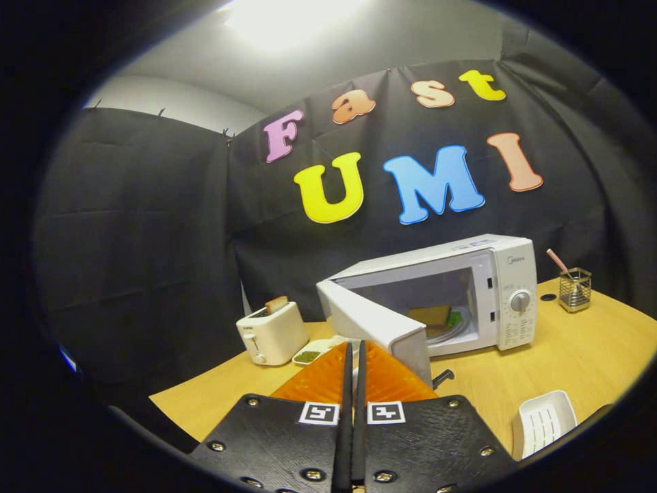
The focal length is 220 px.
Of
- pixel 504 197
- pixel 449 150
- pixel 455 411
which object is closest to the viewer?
pixel 455 411

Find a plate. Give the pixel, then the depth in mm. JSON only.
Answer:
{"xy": [447, 330], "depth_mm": 410}

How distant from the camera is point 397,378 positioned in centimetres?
8.7

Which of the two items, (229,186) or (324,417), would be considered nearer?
(324,417)

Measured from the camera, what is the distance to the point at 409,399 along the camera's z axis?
0.226 ft

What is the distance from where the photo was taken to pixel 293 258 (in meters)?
1.011

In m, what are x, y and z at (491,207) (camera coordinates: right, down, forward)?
(0.575, -0.169, 0.637)

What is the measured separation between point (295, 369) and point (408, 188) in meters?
0.780

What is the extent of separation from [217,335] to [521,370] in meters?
1.135

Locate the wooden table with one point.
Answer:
(588,363)

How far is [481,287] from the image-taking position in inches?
12.83

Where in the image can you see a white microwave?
[465,287]

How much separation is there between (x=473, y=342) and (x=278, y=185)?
3.458 feet

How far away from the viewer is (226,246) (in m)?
1.105

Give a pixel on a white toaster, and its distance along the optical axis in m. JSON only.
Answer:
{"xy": [272, 332], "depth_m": 0.543}

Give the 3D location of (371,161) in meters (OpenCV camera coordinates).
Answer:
(0.167, -0.402, 0.844)

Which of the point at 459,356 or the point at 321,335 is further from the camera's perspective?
the point at 321,335

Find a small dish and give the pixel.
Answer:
[310, 355]

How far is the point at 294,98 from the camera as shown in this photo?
196.2 cm

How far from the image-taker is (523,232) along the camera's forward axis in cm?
57.4

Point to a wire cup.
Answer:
(575, 289)

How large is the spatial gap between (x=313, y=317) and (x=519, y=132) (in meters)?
1.313

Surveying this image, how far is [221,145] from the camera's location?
1176mm
